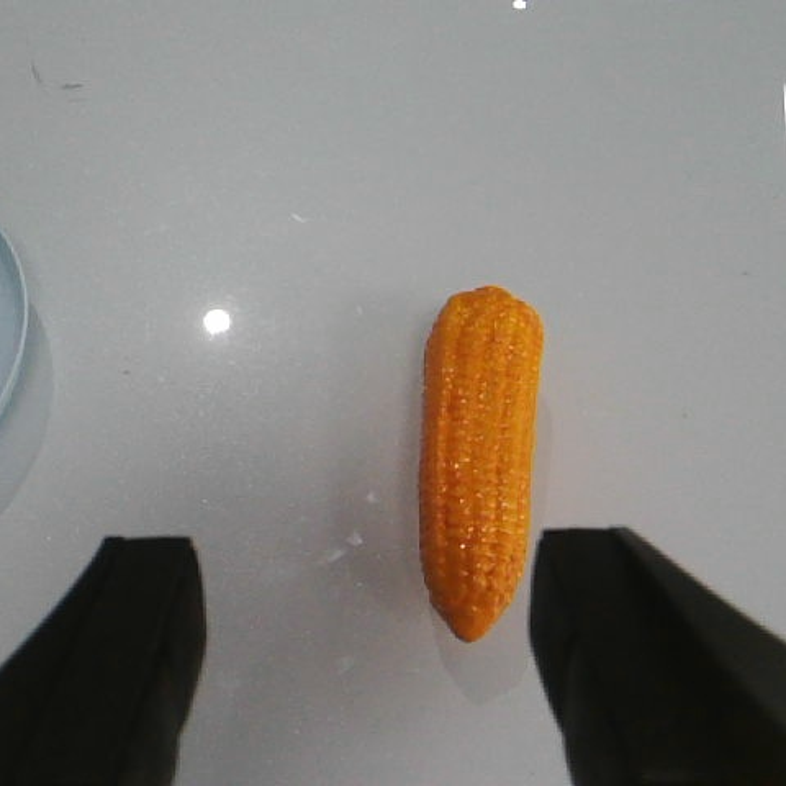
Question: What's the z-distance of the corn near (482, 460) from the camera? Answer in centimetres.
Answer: 28.8

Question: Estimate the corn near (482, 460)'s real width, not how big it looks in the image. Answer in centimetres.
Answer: 4.1

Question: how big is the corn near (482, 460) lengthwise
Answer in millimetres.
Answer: 137

